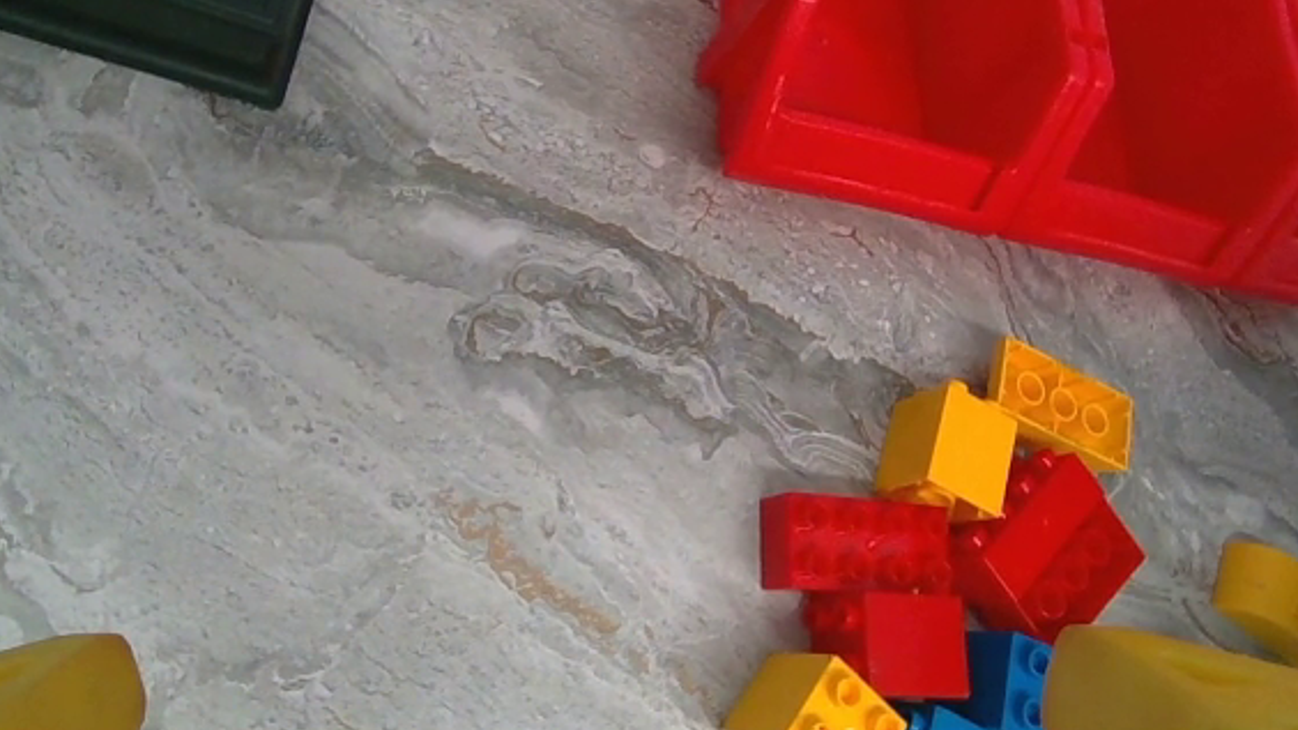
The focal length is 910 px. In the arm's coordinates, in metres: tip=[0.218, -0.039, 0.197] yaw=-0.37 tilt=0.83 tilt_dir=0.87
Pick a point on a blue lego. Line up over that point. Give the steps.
Blue lego: at (1006, 662)
Where the gripper would land: (372, 662)
Offset right in the picture ≈ 0.198 m
Offset up in the picture ≈ -0.001 m
Picture right, in the arm's axes = (cos(yaw), sin(yaw)) = (cos(-0.37), sin(-0.37)) = (0.932, -0.362)
Picture up, in the arm's axes = (-sin(yaw), cos(yaw)) = (0.362, 0.932)
Move = offset right · picture right + offset up · picture up = 0.198 · (0.932, -0.362) + (-0.001) · (0.362, 0.932) = (0.184, -0.073) m
New position = tip + move = (0.218, -0.039) + (0.184, -0.073) = (0.402, -0.112) m
Distance to move = √(0.184² + (-0.073)²) = 0.198 m
Lined up already (within 0.02 m)? 0.198 ≥ 0.02, so no
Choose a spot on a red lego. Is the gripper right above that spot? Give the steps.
Red lego: at (827, 542)
Where the gripper would land: (372, 662)
Offset right in the picture ≈ 0.143 m
Offset up in the picture ≈ 0.037 m
Picture right, in the arm's axes = (cos(yaw), sin(yaw)) = (cos(-0.37), sin(-0.37)) = (0.932, -0.362)
Picture up, in the arm's axes = (-sin(yaw), cos(yaw)) = (0.362, 0.932)
Move = offset right · picture right + offset up · picture up = 0.143 · (0.932, -0.362) + 0.037 · (0.362, 0.932) = (0.147, -0.017) m
New position = tip + move = (0.218, -0.039) + (0.147, -0.017) = (0.365, -0.056) m
Distance to move = √(0.147² + (-0.017)²) = 0.148 m
Lined up (within 0.02 m)? 0.148 ≥ 0.02, so no
